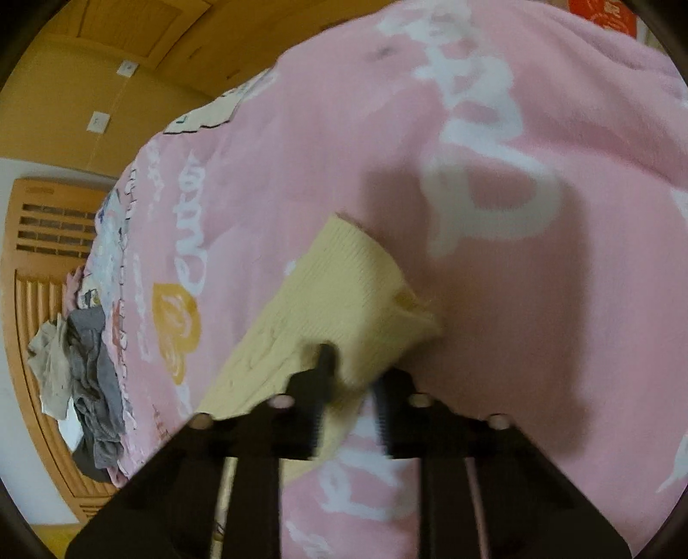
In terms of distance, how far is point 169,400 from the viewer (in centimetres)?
24.2

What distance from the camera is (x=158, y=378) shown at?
259 mm

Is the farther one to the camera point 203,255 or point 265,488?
point 203,255

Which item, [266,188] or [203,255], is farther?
[203,255]

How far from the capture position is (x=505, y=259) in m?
0.087

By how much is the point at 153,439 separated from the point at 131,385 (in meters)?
0.121

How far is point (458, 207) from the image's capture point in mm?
95

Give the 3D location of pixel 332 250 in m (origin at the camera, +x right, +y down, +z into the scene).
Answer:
(-0.006, -0.017, 0.121)

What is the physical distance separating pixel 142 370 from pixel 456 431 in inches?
16.57

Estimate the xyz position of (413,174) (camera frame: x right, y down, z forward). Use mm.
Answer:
(29, -48, 103)

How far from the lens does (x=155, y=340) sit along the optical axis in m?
0.252

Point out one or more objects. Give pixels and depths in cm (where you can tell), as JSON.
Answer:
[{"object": "pink bedspread", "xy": [559, 301], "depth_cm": 7.5}, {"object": "wooden headboard", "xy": [39, 241]}]

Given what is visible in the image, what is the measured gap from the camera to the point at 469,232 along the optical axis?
0.306 ft

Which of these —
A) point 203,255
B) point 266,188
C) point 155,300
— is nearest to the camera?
point 266,188

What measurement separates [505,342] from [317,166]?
0.121 meters

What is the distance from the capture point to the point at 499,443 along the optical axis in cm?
5.5

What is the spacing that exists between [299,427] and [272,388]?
0.251 ft

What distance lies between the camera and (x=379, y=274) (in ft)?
0.356
